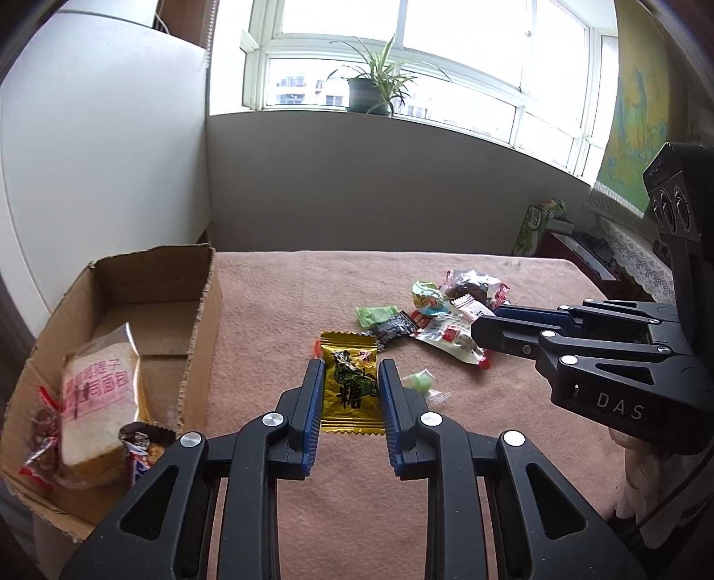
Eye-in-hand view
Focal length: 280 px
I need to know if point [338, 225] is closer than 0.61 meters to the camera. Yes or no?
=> no
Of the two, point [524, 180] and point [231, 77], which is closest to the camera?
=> point [231, 77]
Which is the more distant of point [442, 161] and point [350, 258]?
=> point [442, 161]
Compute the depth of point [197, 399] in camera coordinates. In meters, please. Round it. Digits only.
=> 0.15
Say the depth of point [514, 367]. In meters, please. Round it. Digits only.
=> 0.24
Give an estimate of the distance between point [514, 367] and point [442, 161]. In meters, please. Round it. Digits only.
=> 0.70
